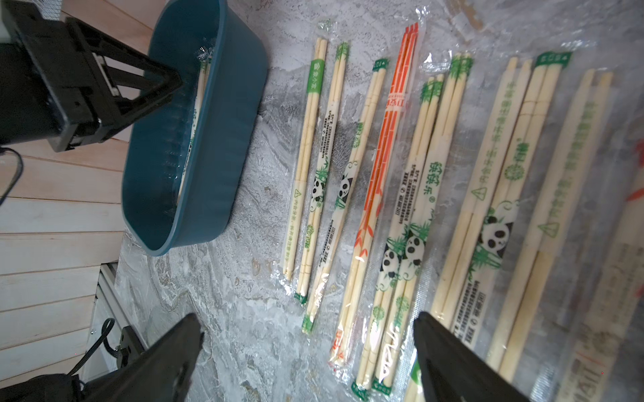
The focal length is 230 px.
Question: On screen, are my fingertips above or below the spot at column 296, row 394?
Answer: Above.

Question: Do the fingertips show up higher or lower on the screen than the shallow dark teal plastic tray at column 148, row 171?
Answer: Lower.

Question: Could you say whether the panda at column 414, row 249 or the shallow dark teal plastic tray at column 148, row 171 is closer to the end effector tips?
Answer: The panda.

